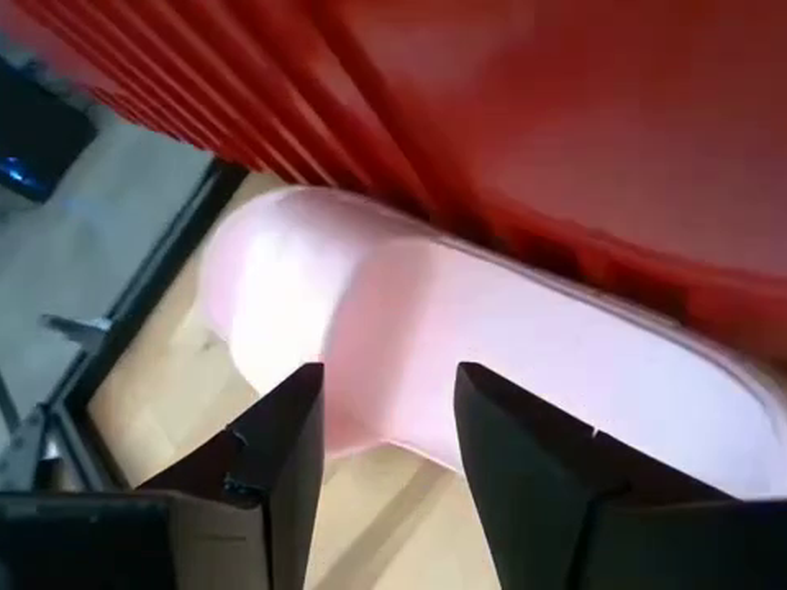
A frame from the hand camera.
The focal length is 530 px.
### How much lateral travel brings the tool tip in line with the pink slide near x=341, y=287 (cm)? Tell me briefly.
About 0.6 centimetres to the left.

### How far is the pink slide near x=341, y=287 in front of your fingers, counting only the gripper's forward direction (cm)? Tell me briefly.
Close to 8.8 centimetres.

